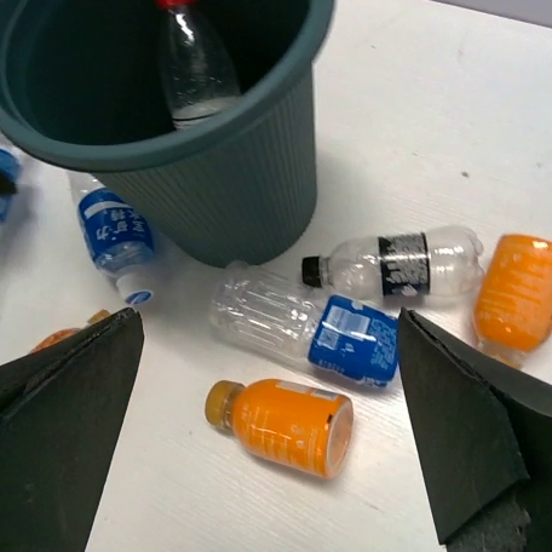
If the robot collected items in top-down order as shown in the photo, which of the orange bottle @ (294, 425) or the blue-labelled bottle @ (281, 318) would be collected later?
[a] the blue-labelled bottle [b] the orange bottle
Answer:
[b]
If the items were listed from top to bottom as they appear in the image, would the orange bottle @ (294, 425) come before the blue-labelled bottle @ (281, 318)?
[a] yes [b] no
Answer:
[b]
